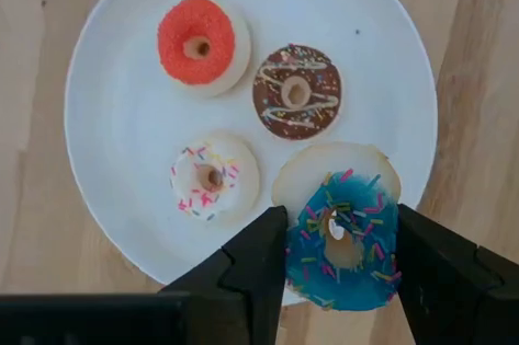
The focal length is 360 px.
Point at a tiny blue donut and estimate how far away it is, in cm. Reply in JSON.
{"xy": [341, 240], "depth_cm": 9.6}
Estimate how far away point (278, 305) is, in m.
0.087
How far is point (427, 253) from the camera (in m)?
0.077
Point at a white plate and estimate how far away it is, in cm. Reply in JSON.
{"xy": [123, 115], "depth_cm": 20.5}
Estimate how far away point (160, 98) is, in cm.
20.3
